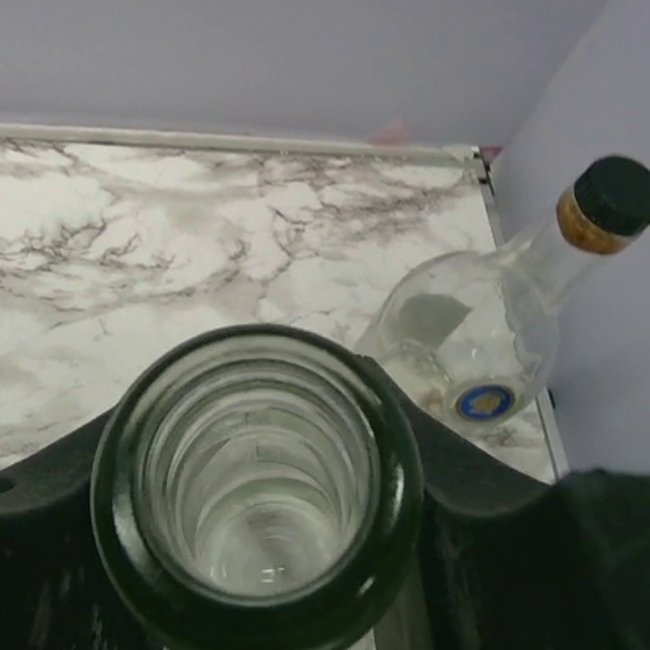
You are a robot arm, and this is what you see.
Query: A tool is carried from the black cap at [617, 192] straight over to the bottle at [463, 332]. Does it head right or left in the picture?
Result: Left
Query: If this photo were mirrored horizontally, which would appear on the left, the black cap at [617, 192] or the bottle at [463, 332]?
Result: The black cap
